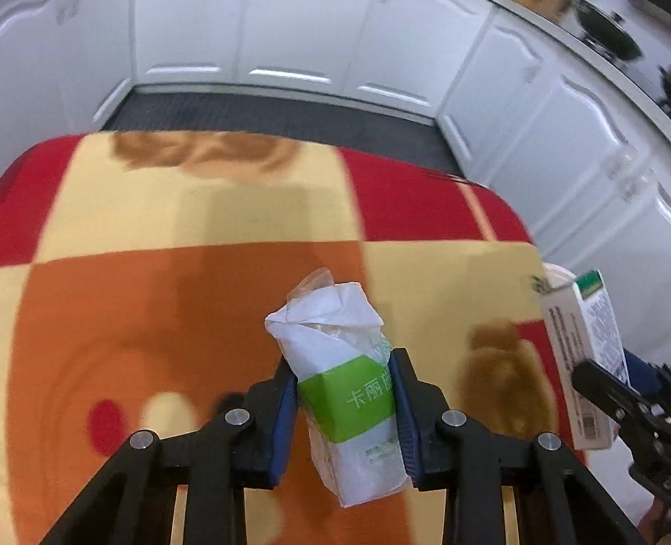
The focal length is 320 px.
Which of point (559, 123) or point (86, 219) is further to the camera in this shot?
point (559, 123)

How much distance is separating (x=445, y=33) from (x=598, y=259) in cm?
103.4

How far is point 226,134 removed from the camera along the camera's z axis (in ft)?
0.882

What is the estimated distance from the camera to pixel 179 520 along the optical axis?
116mm

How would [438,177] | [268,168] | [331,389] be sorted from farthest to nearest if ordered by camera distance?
[438,177] → [268,168] → [331,389]

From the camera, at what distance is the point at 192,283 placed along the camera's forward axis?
18.9 centimetres

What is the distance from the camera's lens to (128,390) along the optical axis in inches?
5.74

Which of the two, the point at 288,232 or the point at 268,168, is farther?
the point at 268,168

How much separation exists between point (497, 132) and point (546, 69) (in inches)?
12.37

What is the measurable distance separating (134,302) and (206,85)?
132.4 centimetres

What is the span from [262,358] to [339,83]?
4.406 ft

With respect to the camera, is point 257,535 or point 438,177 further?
point 438,177

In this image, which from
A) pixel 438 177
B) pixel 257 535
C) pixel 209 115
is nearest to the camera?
pixel 257 535

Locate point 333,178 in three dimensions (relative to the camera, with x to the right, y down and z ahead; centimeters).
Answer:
(-0.2, -8.0, 26.9)

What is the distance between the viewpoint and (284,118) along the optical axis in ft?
3.826

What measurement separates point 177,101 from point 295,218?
1.256m

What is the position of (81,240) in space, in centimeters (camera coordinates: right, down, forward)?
(-18.5, -2.4, 18.1)

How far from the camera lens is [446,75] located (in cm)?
117.1

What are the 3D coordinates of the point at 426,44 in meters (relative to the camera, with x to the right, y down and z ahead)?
(0.361, -0.931, 1.042)

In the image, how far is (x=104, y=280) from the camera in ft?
0.569

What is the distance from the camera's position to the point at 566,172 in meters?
0.688

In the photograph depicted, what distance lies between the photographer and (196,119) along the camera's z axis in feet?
3.449

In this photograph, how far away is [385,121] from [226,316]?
137.8cm
